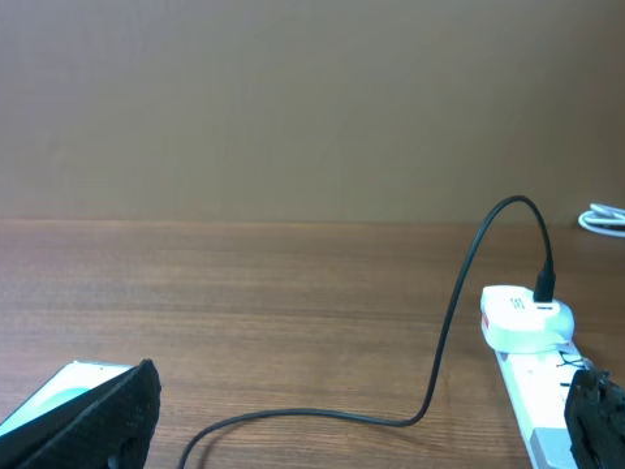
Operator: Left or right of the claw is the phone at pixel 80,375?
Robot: left
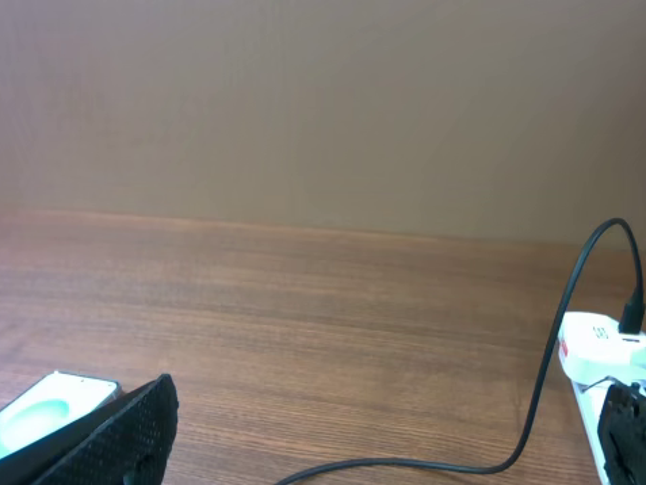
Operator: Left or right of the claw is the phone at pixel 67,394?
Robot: left
